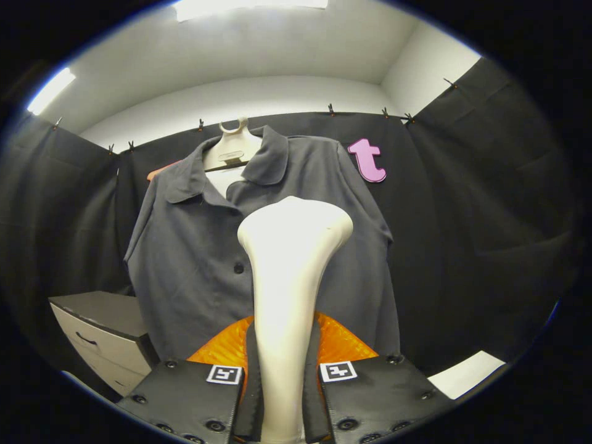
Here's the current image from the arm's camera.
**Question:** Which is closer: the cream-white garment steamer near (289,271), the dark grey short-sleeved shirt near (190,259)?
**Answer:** The cream-white garment steamer is closest.

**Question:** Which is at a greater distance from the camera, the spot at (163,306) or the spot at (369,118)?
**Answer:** The spot at (369,118), I'd say.

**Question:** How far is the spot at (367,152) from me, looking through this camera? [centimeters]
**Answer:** Looks like 97.6 centimetres.

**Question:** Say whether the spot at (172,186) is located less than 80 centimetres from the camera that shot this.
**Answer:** Yes

